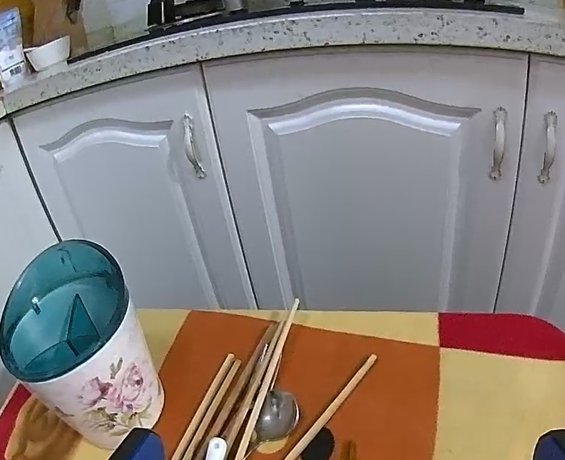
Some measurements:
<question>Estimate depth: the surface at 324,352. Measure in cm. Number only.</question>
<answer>38.7</answer>
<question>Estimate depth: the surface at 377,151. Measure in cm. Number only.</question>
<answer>60.9</answer>
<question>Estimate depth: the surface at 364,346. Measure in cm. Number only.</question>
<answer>38.5</answer>
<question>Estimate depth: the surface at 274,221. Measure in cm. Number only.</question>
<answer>72.9</answer>
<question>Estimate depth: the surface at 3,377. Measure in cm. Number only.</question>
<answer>72.9</answer>
